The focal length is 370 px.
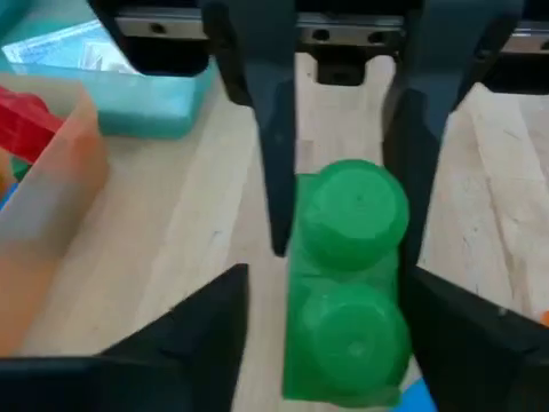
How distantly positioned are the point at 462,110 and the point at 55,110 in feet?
1.108

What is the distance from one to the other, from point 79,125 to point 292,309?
21.5 centimetres

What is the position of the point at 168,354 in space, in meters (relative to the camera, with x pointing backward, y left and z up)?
(-0.059, 0.017, -0.023)

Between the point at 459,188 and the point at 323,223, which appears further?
the point at 459,188

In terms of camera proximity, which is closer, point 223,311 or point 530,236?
point 223,311

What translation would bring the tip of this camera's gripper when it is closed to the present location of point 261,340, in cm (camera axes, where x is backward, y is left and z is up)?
(-10.7, 2.1, -5.9)

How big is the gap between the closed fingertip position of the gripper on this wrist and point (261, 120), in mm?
49

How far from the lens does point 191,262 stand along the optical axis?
9.80 inches

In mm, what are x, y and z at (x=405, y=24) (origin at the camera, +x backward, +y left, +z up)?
(-125, -45, 62)

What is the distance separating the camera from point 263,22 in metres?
0.106

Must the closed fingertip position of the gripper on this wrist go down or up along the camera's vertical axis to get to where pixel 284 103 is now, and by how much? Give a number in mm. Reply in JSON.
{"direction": "up", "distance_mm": 50}

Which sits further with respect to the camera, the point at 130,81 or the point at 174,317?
the point at 130,81

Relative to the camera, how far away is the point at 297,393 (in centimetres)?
8.8

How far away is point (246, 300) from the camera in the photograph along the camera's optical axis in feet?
0.317

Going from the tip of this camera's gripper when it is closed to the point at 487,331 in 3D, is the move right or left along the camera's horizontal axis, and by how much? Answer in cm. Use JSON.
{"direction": "right", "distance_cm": 2.4}

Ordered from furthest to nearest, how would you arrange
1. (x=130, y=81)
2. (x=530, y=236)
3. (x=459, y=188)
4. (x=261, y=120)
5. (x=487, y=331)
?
(x=130, y=81) > (x=459, y=188) > (x=530, y=236) > (x=261, y=120) > (x=487, y=331)

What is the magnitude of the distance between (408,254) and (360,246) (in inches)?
0.98

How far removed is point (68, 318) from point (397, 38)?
233 mm

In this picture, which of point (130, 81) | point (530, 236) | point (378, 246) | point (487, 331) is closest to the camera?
point (487, 331)

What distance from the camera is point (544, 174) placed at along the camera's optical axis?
0.289 m

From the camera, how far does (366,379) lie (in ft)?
0.256

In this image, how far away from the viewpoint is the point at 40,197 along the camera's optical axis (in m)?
0.216

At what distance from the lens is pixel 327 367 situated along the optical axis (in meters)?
0.079

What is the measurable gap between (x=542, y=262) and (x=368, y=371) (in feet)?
0.756

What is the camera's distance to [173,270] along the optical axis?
246mm

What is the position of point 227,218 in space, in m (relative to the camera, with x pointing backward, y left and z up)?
(-0.270, 0.034, -0.009)

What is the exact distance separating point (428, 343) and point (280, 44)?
8.9 cm
